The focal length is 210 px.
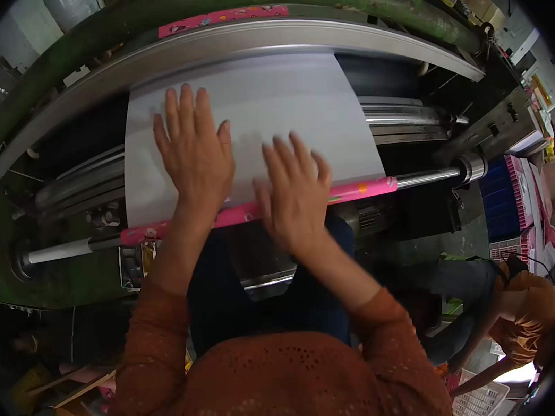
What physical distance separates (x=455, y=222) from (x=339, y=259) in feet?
1.723

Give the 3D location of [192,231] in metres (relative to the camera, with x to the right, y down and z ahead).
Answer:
(-0.101, 0.028, 0.238)

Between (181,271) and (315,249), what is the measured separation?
172 mm

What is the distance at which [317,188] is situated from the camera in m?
0.256

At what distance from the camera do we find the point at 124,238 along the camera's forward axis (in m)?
0.273

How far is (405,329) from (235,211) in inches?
12.32

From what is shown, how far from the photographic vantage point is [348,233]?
0.535 metres

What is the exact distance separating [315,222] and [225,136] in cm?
15.0

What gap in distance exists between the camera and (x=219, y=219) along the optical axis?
291 millimetres

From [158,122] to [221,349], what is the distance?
0.301 meters

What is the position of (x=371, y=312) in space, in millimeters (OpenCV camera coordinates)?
(141, 152, 265)

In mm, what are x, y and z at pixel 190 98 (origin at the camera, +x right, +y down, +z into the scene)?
(-102, -132, 214)

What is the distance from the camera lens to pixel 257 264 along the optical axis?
0.966 meters

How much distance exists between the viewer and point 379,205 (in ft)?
2.629

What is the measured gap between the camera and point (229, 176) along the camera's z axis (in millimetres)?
252

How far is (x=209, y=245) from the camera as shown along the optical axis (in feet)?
1.414

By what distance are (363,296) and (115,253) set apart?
3.091 ft

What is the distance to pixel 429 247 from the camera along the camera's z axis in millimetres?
1177
